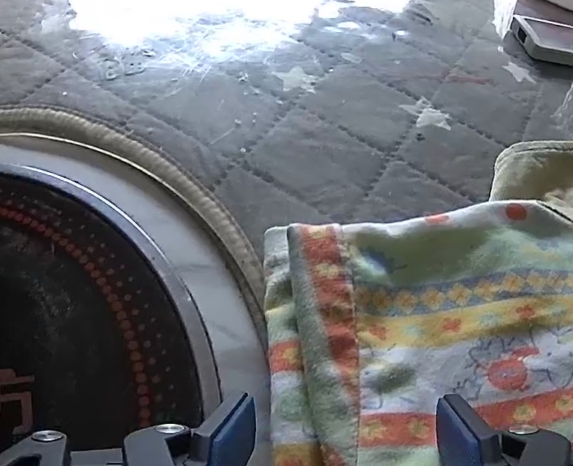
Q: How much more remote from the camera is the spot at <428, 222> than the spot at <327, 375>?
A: About 0.038 meters.
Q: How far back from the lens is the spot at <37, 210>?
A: About 0.219 meters.
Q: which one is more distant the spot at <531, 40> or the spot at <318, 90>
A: The spot at <531, 40>.
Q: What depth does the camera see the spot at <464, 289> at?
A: About 0.194 meters.
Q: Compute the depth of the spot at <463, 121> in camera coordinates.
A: About 0.292 meters.
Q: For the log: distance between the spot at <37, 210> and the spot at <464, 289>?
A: About 0.174 meters.
